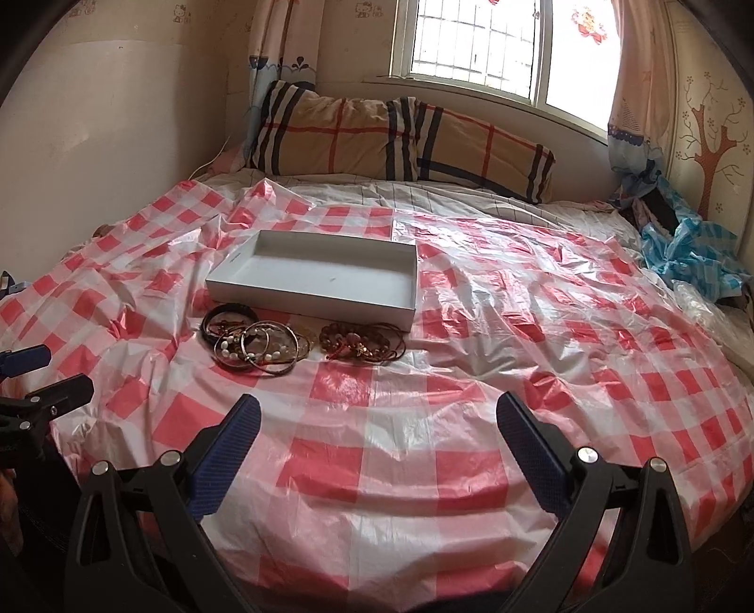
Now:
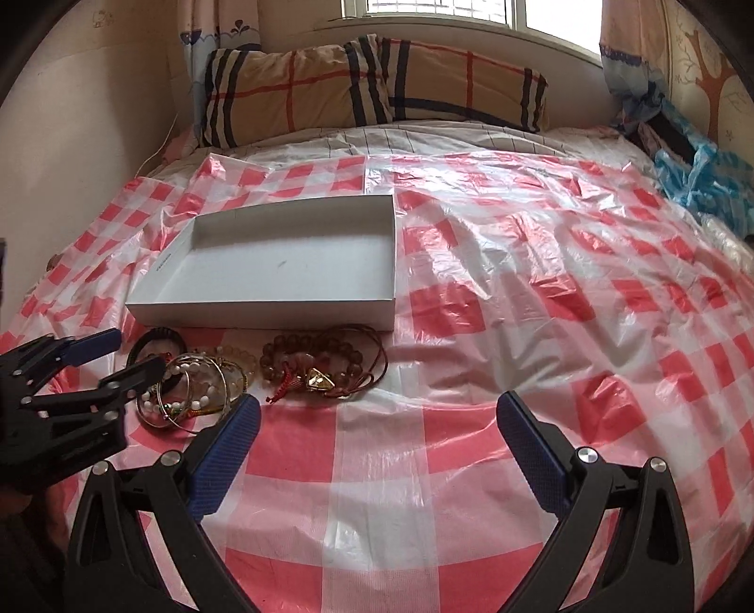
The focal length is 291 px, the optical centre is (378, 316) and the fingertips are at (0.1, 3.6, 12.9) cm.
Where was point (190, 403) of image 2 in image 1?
[265, 355]
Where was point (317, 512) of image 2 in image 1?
[359, 420]
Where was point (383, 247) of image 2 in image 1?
[407, 281]
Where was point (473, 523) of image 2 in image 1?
[456, 431]
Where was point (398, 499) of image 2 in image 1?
[411, 415]
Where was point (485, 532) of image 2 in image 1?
[463, 437]
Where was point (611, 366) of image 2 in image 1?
[553, 370]
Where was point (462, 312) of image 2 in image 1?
[455, 325]
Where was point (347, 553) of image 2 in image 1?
[379, 440]
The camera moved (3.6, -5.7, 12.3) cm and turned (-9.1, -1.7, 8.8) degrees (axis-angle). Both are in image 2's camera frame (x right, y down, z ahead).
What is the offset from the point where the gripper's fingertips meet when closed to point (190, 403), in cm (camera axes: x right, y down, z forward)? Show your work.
Match in image 1: (265, 355)
Lens distortion: too large to triangulate
Depth ≈ 18.7 cm
Right of the camera ≈ -14.9 cm
Down from the camera ≈ 6.9 cm
From the fingertips = (right, down, depth) - fingertips = (-14.9, 6.9, 18.7) - (0.1, 3.6, 12.9) = (-15.0, 3.3, 5.8) cm
Between the fingers? no
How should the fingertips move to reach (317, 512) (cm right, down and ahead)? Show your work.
Match in image 1: (359, 420)
Lens distortion: too large to triangulate
Depth ≈ 13.0 cm
Right of the camera ≈ -3.3 cm
Down from the camera ≈ 10.7 cm
From the fingertips = (right, down, depth) - fingertips = (-3.3, 10.7, 13.0) - (0.1, 3.6, 12.9) = (-3.4, 7.1, 0.1) cm
Between the fingers? no
